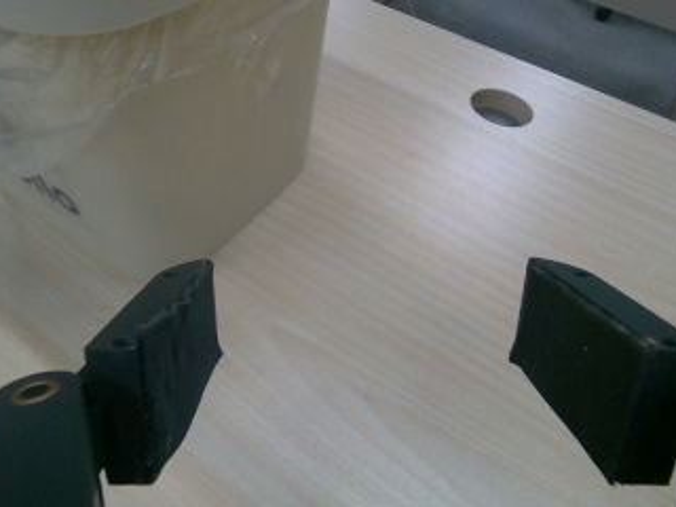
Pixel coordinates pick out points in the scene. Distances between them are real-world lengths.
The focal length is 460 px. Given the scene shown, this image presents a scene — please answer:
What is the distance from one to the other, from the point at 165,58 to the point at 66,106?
0.110 ft

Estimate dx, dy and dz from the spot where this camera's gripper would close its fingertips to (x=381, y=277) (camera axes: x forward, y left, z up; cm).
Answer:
(13.6, -1.8, -0.6)

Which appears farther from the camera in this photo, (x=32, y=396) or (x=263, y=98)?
(x=263, y=98)

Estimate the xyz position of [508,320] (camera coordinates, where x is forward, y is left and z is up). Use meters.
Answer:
(0.242, -0.088, -0.035)

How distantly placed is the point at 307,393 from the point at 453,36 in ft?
1.179

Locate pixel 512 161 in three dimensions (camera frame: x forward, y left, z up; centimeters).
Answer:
(32.1, -12.0, 6.4)

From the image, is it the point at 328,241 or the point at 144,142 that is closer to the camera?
the point at 144,142

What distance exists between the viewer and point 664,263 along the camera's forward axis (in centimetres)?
28.1

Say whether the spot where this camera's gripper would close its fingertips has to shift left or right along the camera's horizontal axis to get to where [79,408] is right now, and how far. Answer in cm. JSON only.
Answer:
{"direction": "left", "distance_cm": 3.9}

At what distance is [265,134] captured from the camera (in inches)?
8.74

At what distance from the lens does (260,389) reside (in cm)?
20.4

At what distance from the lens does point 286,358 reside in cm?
21.5

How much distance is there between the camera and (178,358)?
3.00 inches

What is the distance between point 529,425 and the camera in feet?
0.687

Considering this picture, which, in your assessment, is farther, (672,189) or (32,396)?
(672,189)

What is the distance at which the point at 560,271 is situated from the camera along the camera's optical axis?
0.088m

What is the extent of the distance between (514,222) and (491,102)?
0.469ft

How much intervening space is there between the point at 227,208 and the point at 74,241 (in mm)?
85

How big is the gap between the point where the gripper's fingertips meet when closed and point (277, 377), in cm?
11.3

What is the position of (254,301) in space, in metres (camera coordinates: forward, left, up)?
(0.230, 0.042, -0.024)

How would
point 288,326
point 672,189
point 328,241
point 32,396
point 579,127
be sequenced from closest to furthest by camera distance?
point 32,396 → point 288,326 → point 328,241 → point 672,189 → point 579,127

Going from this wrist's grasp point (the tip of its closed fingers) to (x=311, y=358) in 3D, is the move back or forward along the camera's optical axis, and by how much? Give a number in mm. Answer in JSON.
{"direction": "forward", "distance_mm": 103}

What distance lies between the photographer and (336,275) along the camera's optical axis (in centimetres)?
24.6

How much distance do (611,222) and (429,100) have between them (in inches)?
6.07

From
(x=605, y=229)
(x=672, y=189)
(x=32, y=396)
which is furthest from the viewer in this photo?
(x=672, y=189)

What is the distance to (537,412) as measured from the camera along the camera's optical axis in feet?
0.701

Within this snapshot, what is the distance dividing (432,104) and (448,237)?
131 millimetres
